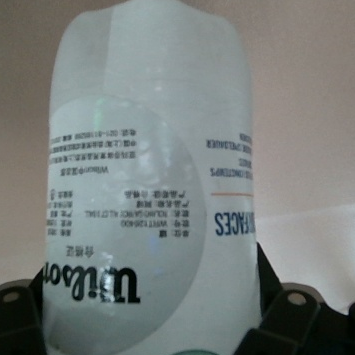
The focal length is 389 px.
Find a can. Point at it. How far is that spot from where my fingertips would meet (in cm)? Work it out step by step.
Where the fingertips would meet: at (162, 270), depth ≈ 16.4 cm
Can: at (148, 180), depth ≈ 10.3 cm
Ahead = object depth − fingertip depth = 10.3 − 16.4 = -6.1 cm
Right of the fingertips ≈ 0.0 cm
Down from the fingertips ≈ -4.7 cm
Total distance = √(ahead² + right² + down²) = √((-6.1)² + 0.0² + (-4.7)²) = 7.7 cm
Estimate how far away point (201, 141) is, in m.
0.109
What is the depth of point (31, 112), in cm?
26.5
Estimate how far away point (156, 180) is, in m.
0.103
